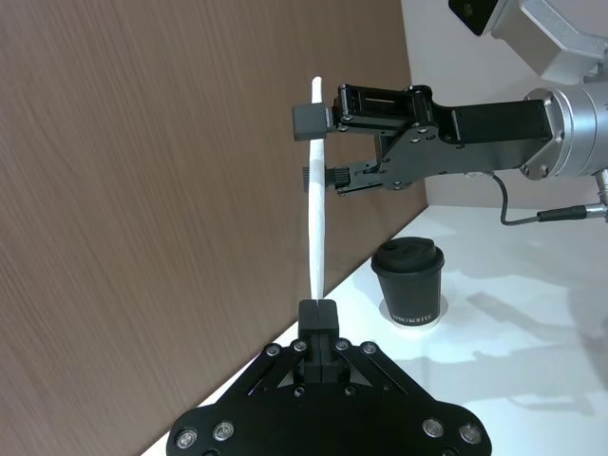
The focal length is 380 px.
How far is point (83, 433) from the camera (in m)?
0.36
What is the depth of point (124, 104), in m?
0.36
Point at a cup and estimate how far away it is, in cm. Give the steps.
Location: (411, 286)
Edge pixels: (408, 237), (408, 325)
Span in the image = 325 - 237 = 88 px
Physical span: about 11.4 cm
Depth = focal length * physical span / span in the image = 380 * 11.4 / 88 = 49.2 cm
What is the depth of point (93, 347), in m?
0.36
